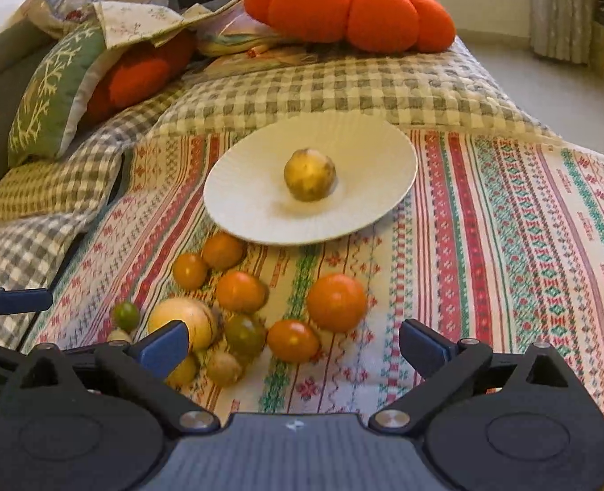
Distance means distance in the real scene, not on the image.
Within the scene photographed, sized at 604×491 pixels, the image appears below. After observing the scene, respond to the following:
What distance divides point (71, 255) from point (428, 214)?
45.3cm

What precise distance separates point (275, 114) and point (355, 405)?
355 mm

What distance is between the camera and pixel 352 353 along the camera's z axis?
230 mm

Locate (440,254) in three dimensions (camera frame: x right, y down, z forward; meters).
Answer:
(0.123, 0.008, 0.277)

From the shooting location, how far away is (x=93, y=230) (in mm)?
404

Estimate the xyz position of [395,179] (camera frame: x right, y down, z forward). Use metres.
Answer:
(0.087, -0.061, 0.295)

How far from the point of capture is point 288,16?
41.2cm

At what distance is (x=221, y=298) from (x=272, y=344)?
0.059m

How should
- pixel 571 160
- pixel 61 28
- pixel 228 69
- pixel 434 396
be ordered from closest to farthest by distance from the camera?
pixel 434 396 < pixel 571 160 < pixel 228 69 < pixel 61 28

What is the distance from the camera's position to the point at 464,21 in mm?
1624

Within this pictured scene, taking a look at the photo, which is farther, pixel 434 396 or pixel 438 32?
pixel 438 32

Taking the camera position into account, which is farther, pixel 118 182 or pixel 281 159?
pixel 118 182

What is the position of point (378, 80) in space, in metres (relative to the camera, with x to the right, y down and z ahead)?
(0.101, -0.215, 0.389)

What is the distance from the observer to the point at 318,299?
0.233 m

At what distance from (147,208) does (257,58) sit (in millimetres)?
333

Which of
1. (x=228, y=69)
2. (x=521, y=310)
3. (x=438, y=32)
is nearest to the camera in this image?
(x=521, y=310)

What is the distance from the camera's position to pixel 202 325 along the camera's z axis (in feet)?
0.771

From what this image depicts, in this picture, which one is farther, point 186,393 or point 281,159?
point 281,159

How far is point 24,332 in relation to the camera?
296 millimetres

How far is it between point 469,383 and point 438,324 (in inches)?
7.08

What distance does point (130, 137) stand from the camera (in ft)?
1.606

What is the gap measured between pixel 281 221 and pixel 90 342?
23.5cm

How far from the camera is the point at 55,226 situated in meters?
0.367
